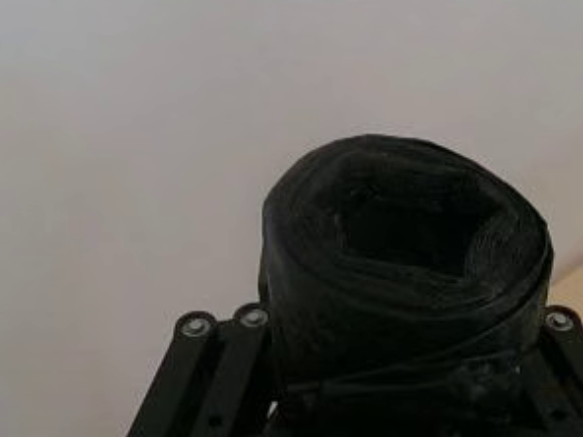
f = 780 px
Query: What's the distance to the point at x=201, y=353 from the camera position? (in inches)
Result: 5.9 in.
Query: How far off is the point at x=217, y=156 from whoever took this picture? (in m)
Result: 0.289 m.
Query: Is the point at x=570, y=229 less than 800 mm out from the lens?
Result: Yes.
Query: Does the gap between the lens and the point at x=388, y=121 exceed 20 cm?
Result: Yes.
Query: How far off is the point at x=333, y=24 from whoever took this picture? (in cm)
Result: 30.5 cm.
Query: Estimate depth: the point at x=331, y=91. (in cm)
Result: 31.4 cm.
